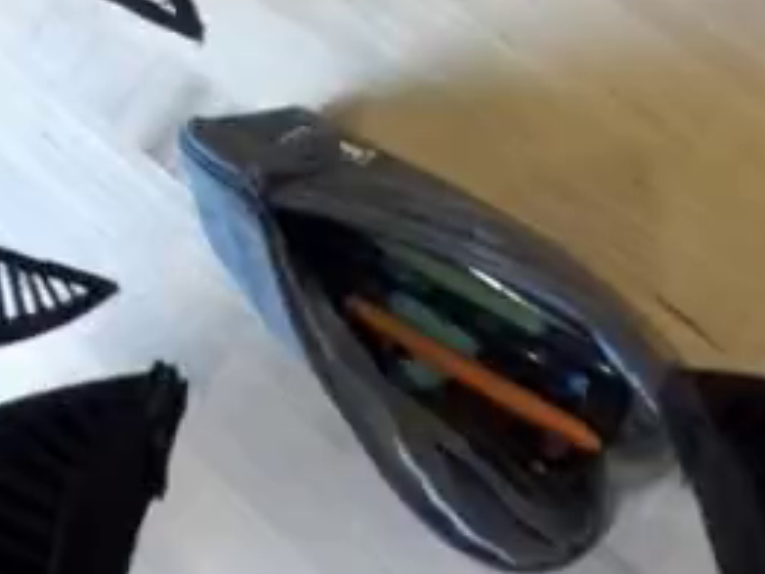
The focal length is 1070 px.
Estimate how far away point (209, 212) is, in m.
0.442
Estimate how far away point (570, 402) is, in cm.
41.8
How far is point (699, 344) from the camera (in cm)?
44.0
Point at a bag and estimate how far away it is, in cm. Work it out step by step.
Position in the image: (488, 364)
Opposite edges: (230, 119), (613, 502)
Apparent span = √((613 - 230)² + (502 - 119)²) = 542 px
Real span ≈ 21.9 cm
Distance = focal length × real span / apparent span = 1070 × 21.9 / 542 = 43.2 cm
